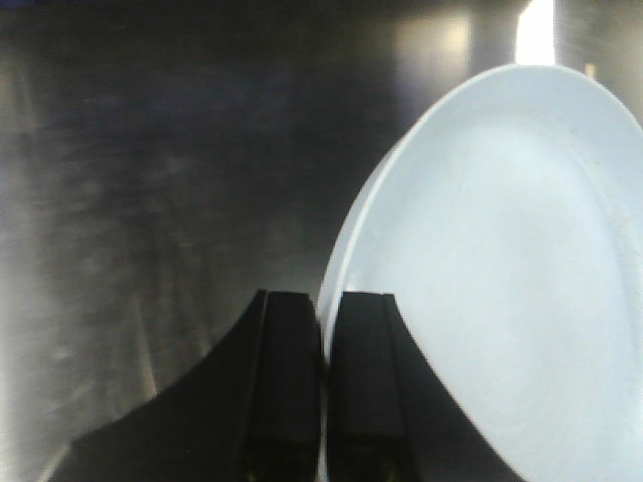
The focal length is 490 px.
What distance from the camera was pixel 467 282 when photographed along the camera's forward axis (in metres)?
0.162

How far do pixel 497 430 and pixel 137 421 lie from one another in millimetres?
133

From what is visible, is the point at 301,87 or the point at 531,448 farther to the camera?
the point at 301,87

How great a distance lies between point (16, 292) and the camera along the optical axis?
250 mm

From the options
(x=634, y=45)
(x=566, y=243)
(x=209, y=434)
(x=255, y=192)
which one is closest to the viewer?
(x=209, y=434)

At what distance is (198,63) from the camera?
0.328 meters

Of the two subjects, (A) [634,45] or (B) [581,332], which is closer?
(B) [581,332]

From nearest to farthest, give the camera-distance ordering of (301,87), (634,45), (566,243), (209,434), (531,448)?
(209,434) < (531,448) < (566,243) < (301,87) < (634,45)

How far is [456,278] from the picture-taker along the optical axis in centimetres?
16.0

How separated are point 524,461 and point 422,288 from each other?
0.225ft

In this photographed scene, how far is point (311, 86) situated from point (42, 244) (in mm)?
194

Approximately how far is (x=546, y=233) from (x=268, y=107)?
7.98 inches

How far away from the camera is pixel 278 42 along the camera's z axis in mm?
349

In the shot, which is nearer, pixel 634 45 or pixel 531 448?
pixel 531 448

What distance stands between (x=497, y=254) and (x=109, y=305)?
0.193 meters

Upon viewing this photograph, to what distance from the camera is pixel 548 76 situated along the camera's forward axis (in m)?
0.159

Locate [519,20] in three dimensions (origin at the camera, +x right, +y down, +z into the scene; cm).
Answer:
(17.9, -16.6, 42.3)

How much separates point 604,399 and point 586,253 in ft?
0.182

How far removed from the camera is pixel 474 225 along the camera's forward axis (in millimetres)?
165

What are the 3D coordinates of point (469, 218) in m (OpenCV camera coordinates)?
(0.053, 0.001, 0.164)

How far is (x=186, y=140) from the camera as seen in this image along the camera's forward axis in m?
0.305

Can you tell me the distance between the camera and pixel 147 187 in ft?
0.939

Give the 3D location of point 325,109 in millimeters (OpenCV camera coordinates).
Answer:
(11, -73, 340)
